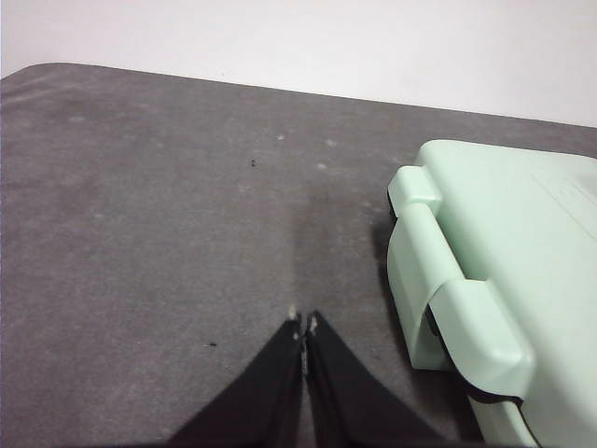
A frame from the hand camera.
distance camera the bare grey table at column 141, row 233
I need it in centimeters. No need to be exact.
33 cm
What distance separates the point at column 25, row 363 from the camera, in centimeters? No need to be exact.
23 cm
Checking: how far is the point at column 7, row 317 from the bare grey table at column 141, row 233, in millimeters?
105 mm
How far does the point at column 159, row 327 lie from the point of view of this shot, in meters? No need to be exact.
0.26 m
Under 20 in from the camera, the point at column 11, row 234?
yep
